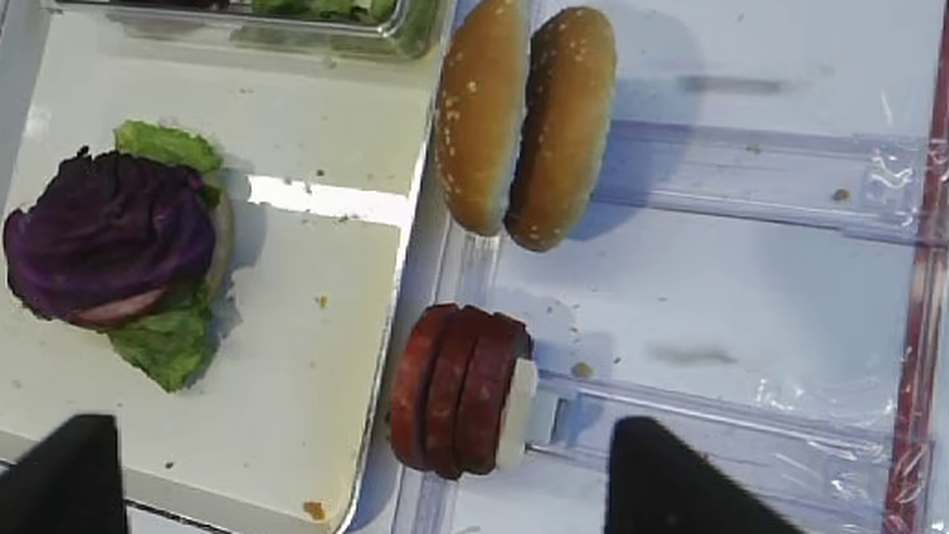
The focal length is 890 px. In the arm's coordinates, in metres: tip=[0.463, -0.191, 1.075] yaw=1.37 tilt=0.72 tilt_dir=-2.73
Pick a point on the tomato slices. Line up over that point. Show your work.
Tomato slices: at (461, 391)
Going straight down, the gripper lands at: (659, 438)
Offset right in the picture ≈ -0.058 m
Offset up in the picture ≈ 0.017 m
Picture right, in the arm's axes = (cos(yaw), sin(yaw)) = (cos(1.37), sin(1.37)) = (0.199, 0.980)
Picture up, in the arm's axes = (-sin(yaw), cos(yaw)) = (-0.980, 0.199)
Move = offset right · picture right + offset up · picture up = -0.058 · (0.199, 0.980) + 0.017 · (-0.980, 0.199) = (-0.028, -0.053) m
Goal = tip + move = (0.463, -0.191) + (-0.028, -0.053) = (0.435, -0.244) m
Distance to move = √((-0.028)² + (-0.053)²) = 0.060 m
Already lined up (within 0.02 m)? 0.060 ≥ 0.02, so no
